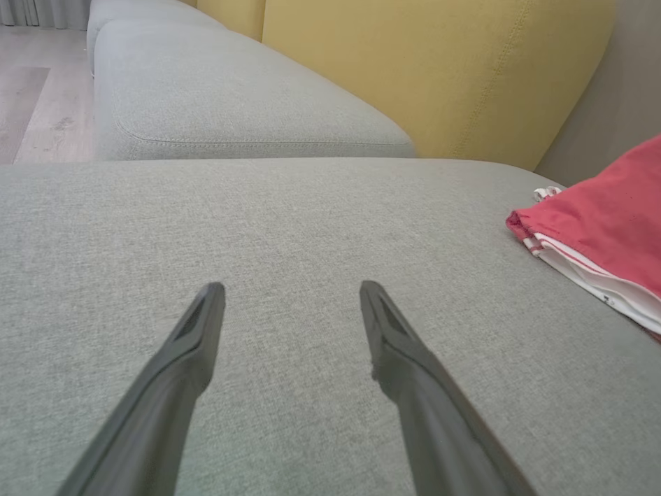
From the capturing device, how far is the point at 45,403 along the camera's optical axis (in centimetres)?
11.2

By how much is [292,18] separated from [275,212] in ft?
3.91

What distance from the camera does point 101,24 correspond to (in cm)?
121.0

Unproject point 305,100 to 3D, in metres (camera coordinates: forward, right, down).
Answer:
(0.629, -0.047, -0.266)

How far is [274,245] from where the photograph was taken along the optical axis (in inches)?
8.60

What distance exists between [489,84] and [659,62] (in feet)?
1.06

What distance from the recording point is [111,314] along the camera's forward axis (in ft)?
0.49

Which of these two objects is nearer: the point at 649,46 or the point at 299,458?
the point at 299,458

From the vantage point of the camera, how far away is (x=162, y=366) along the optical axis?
0.07m

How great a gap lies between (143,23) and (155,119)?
0.83 m

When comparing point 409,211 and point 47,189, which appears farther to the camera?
point 409,211

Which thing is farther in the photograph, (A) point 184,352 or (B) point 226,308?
(B) point 226,308

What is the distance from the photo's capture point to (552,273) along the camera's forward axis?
284 mm

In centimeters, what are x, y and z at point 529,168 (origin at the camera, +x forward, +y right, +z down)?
(83.2, 45.0, -18.0)

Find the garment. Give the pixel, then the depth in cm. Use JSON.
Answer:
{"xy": [647, 221], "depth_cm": 27.8}

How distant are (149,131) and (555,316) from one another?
1.612 feet

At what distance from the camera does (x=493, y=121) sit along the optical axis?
67.7 cm

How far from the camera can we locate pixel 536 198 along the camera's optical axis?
427mm
